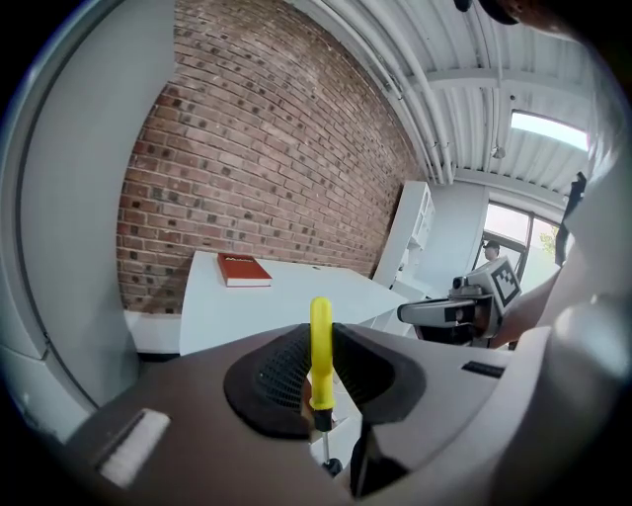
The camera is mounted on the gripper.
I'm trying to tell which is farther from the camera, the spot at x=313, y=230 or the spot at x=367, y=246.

The spot at x=367, y=246.

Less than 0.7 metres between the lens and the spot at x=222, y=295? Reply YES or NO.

YES.

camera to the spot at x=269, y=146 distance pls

0.692 metres.

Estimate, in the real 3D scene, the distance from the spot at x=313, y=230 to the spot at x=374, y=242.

0.913 metres.

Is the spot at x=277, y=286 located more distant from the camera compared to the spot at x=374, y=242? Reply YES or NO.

NO.

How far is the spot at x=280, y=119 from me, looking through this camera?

0.671 metres.

